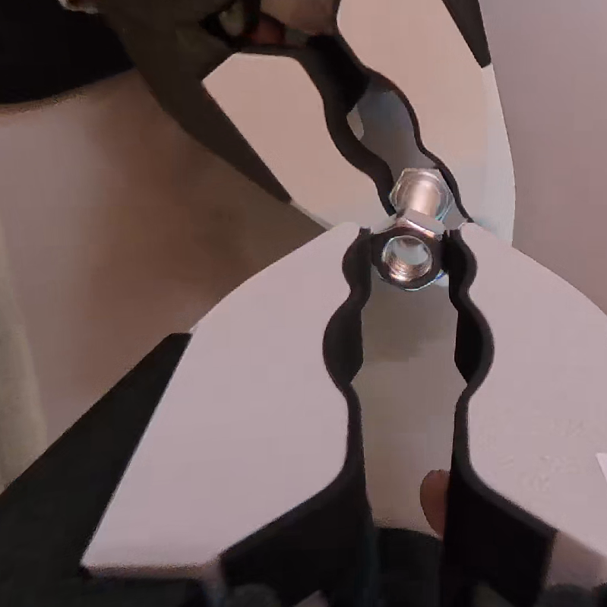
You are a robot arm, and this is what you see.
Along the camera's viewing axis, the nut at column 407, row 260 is 14 cm out.
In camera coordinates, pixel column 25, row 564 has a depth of 7 cm.
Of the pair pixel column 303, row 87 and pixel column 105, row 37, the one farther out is pixel column 105, row 37.
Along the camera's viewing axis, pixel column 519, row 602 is 7 cm out.
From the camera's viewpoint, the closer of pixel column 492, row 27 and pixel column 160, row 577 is pixel column 160, row 577.
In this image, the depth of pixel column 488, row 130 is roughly 16 cm.
